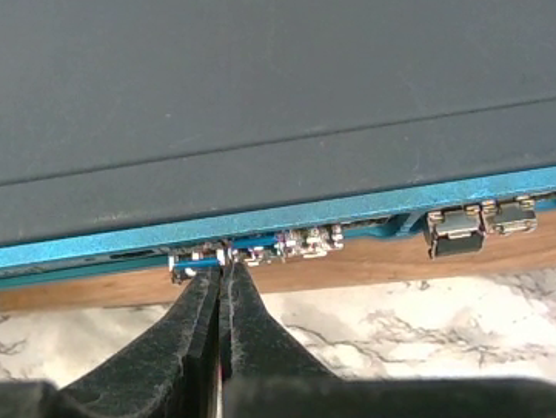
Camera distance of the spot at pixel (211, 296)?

~11.9 centimeters.

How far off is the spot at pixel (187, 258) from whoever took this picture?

~14.9 centimeters.

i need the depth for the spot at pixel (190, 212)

~13.9 centimeters.

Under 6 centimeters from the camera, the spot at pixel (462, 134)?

No.

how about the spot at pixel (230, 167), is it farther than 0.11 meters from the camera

Yes.

